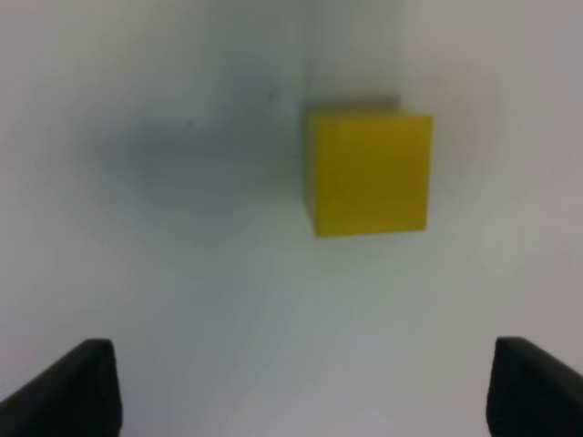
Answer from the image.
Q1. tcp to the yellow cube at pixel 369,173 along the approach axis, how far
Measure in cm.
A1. 7.7

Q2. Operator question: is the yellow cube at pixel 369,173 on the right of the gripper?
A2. yes

